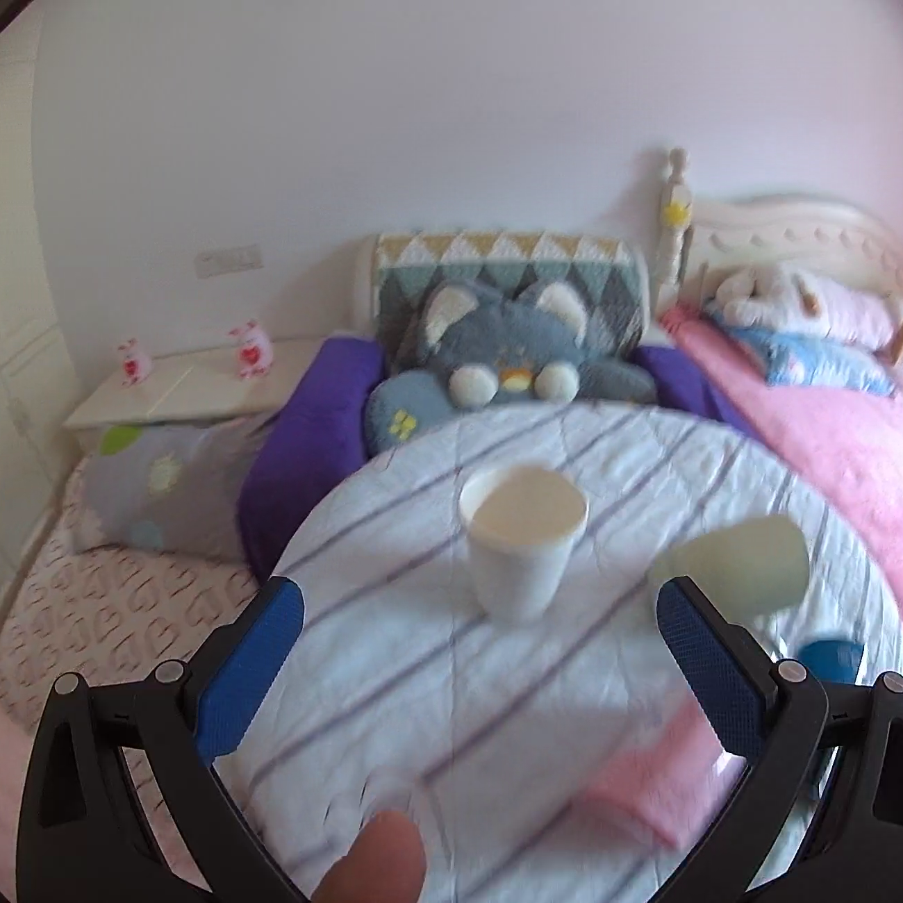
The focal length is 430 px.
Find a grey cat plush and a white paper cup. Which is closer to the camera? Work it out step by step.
Grey cat plush: pixel (485, 349), depth ~ 89.6 cm
White paper cup: pixel (523, 515), depth ~ 25.5 cm
Comparison: 25.5 < 89.6
Closer: white paper cup
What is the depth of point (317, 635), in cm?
26.1
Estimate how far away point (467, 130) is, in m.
0.896
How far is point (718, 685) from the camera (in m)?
0.072
